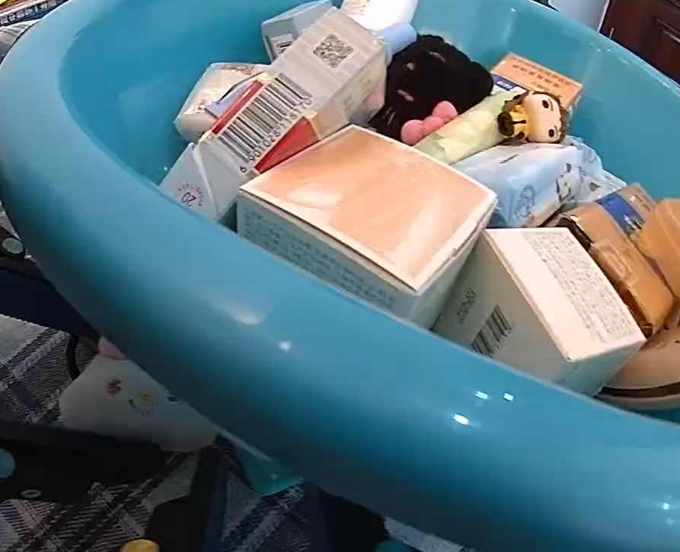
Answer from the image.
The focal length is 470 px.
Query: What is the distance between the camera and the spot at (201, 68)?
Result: It's about 213 mm away.
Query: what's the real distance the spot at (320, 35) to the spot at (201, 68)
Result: It's about 107 mm.
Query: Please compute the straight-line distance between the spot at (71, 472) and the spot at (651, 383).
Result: Best guess: 169 mm.
